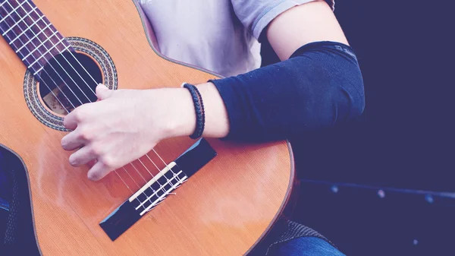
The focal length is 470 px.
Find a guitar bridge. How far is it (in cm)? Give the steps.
Location: (157, 188)
Endpoints: (105, 231), (210, 146)
Span in pixels = sqrt((210 - 105)^2 + (231 - 146)^2) = 135 px
True span ≈ 17.4 cm
Distance from the camera = focal length * true span / span in pixels = 470 * 17.4 / 135 = 60.6 cm
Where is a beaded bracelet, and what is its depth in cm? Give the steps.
Location: (197, 109)
Endpoints: (192, 84), (200, 136)
Span in pixels = sqrt((200 - 192)^2 + (136 - 84)^2) = 53 px
True span ≈ 6.5 cm
Distance from the camera = focal length * true span / span in pixels = 470 * 6.5 / 53 = 57.6 cm
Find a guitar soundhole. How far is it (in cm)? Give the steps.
Location: (69, 82)
Endpoints: (44, 103), (94, 61)
Span in pixels = sqrt((94 - 44)^2 + (103 - 61)^2) = 65 px
True span ≈ 9.2 cm
Distance from the camera = focal length * true span / span in pixels = 470 * 9.2 / 65 = 66.5 cm
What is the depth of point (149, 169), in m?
0.611
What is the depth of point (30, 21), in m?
0.642
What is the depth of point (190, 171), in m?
0.603
